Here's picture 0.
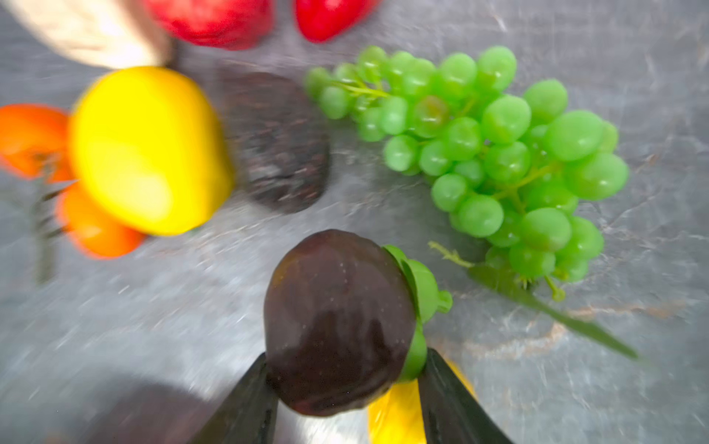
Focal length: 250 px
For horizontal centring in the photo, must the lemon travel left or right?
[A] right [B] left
[A] right
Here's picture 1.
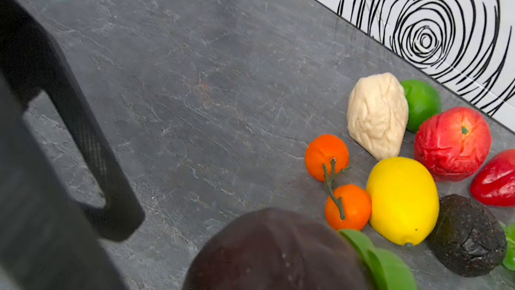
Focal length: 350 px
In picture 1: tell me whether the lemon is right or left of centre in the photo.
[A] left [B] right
[B] right
